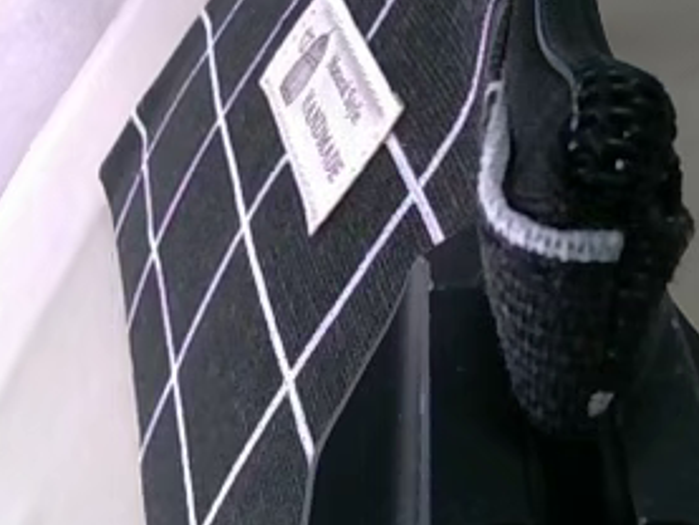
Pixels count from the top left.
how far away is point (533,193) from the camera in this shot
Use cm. ~6.0 cm.
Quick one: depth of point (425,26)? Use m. ~0.143 m.
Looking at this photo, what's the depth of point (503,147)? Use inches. ~2.6 in.
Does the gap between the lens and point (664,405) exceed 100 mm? No.
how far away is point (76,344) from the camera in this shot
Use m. ~0.213 m.
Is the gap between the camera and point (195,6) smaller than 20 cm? No.
